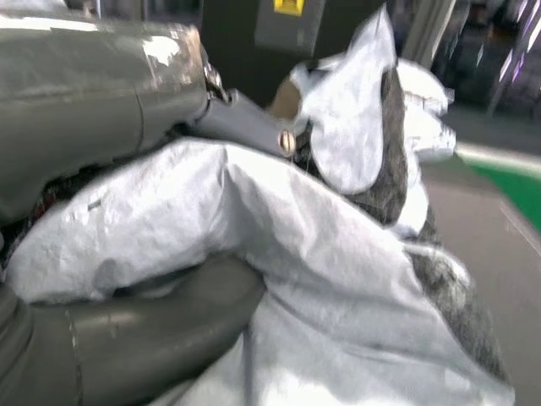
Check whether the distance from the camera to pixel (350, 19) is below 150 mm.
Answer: No
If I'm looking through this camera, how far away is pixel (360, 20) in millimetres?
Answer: 277 mm
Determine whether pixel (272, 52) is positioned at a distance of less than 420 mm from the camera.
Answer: Yes
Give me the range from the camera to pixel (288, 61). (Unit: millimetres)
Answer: 297 mm
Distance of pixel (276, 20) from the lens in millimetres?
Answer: 283 mm
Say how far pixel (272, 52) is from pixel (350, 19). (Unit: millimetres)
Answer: 63 mm
